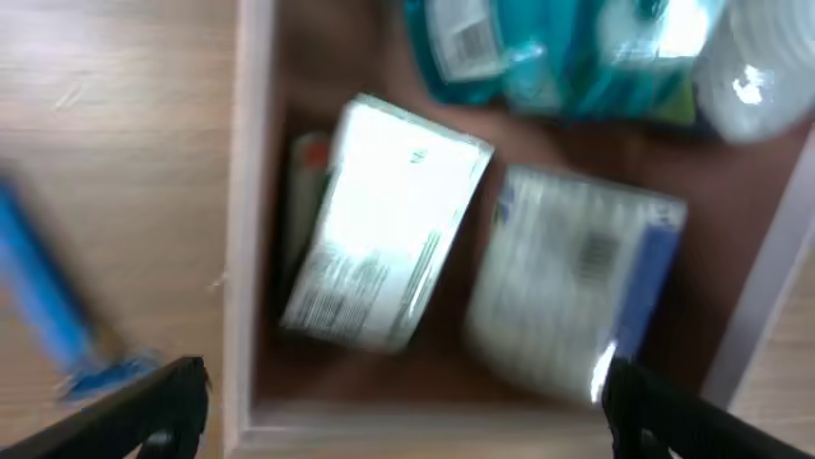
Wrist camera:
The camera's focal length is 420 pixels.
the blue-and-white packet at x=573, y=281 breadth (centimeters): 7
width across the white packet at x=383, y=230 (centimeters): 5
object length the white packet at x=383, y=230 (centimeters): 9
Euclidean distance the blue-and-white packet at x=573, y=281 to the white packet at x=383, y=230 (centimeters): 8
